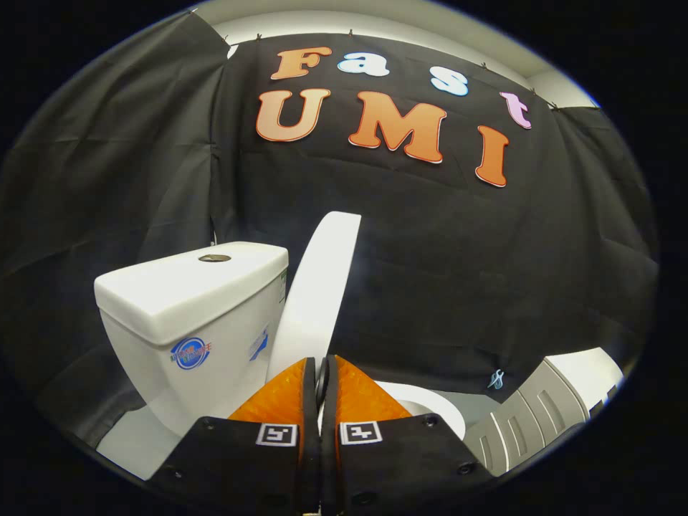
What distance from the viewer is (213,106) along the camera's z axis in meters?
0.849

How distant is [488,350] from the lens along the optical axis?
925 millimetres

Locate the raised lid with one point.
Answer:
(317, 293)

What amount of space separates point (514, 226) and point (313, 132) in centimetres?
99.0

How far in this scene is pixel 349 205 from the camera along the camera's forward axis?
2.978 ft

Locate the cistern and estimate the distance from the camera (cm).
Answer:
(190, 315), 16.7 cm

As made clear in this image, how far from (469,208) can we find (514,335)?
2.479 ft

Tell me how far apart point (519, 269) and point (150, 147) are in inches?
68.27

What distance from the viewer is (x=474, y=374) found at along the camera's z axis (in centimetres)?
94.9

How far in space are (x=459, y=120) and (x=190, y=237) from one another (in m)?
1.363

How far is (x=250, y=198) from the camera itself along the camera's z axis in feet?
3.173

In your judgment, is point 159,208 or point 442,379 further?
point 442,379

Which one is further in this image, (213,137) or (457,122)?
(213,137)

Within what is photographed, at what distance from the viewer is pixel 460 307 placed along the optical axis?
0.909 metres

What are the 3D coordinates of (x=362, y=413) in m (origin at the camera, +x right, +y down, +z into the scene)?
(0.010, 0.074, 0.077)

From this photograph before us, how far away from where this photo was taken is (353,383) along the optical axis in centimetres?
10.4

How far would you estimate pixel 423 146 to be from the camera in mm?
824

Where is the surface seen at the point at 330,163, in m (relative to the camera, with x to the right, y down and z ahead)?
(-0.046, -0.445, 0.885)
